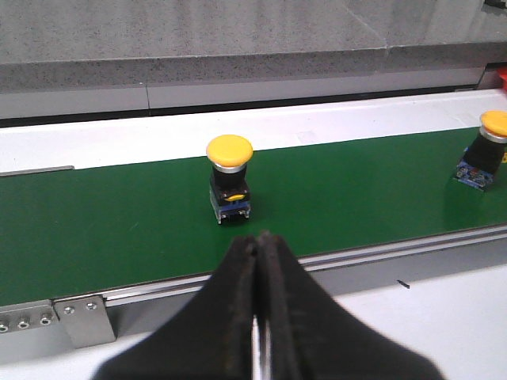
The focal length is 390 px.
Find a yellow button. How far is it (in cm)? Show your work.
Pixel: (230, 150)
Edges: (207, 150), (252, 150)
Span in the image = 252 - 207 = 45 px
Real span ≈ 3.6 cm
Depth = focal length * real span / span in the image = 390 * 3.6 / 45 = 31.2 cm
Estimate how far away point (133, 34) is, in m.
0.588
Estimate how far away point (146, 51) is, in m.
0.546
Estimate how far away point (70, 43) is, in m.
0.551
